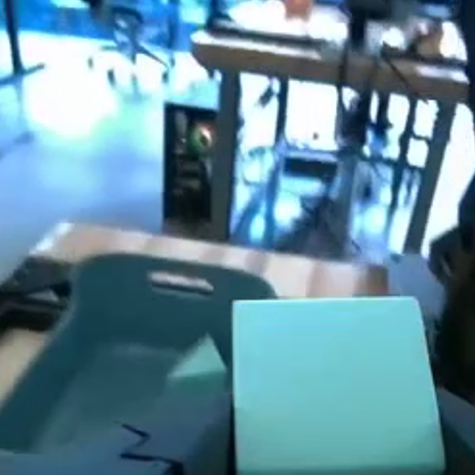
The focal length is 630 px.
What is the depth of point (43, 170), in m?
2.909
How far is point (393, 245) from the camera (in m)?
2.358
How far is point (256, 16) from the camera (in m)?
1.981
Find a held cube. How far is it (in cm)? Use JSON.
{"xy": [335, 389], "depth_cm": 9.6}
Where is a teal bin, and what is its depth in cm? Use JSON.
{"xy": [116, 354], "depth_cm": 46.0}
